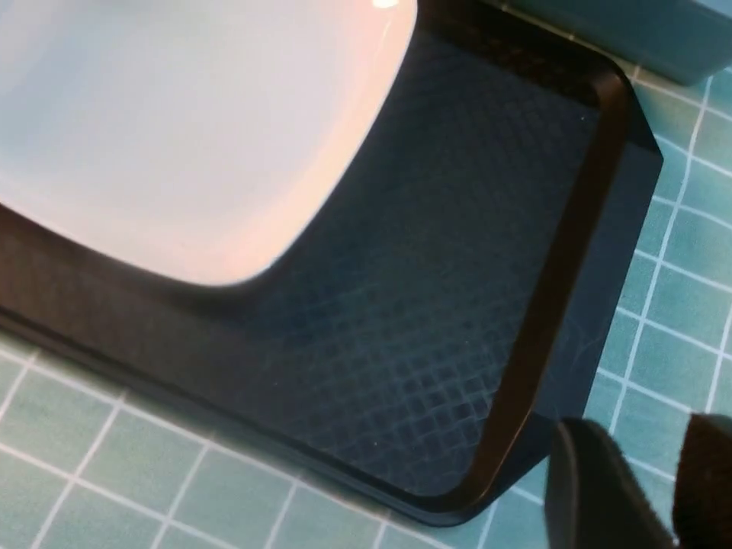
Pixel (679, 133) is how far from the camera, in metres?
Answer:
0.439
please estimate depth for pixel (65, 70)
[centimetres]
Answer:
39.7
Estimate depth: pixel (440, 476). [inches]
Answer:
13.7
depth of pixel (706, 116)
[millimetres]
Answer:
446
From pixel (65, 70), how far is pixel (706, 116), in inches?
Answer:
15.4
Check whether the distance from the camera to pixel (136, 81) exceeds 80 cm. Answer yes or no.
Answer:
no
